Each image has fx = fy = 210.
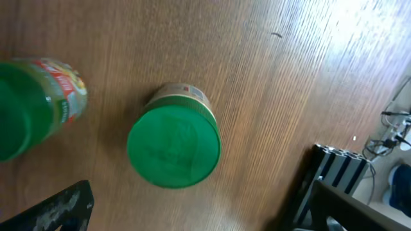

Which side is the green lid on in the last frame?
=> Left.
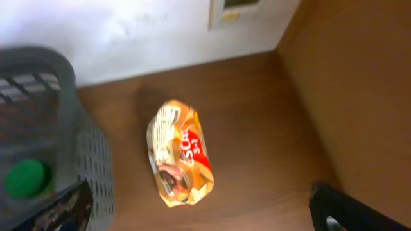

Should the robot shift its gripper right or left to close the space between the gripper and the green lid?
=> Left.
